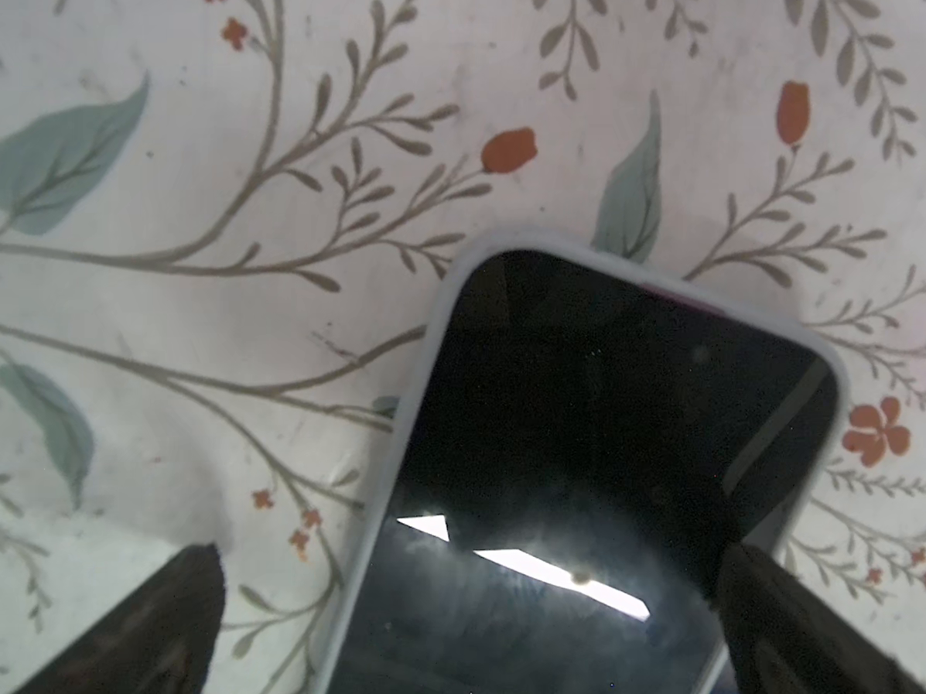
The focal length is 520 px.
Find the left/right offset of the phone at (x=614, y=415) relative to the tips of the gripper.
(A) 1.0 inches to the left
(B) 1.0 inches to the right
B
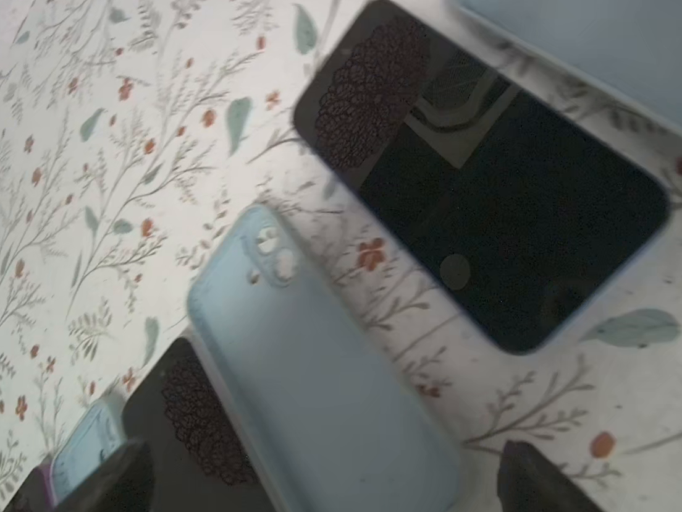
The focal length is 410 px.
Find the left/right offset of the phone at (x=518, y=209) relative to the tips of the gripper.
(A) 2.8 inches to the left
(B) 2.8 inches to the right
B
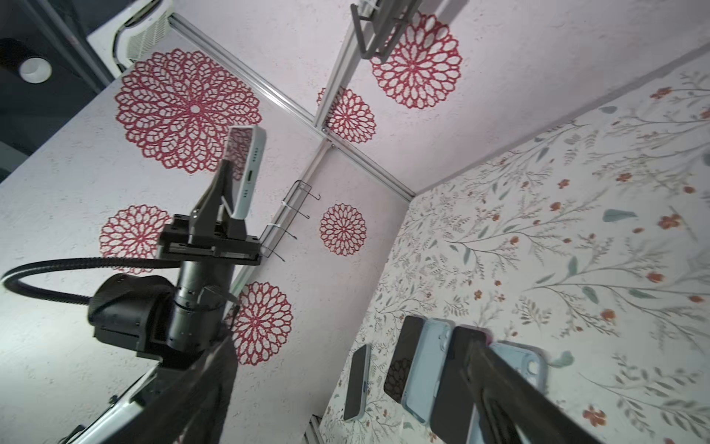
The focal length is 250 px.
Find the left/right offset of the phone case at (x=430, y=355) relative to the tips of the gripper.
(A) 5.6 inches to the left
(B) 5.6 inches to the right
B
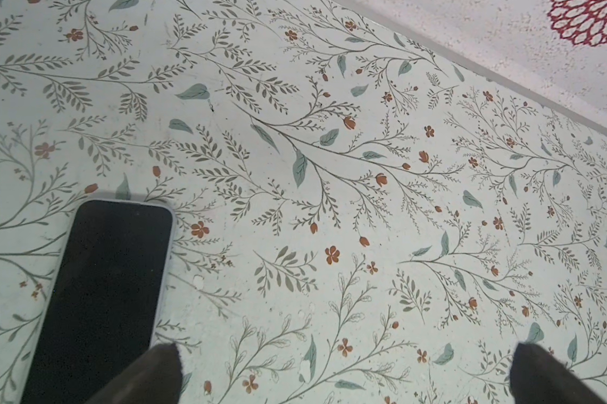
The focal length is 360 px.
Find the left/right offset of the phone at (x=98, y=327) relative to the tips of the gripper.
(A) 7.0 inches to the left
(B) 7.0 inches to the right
A
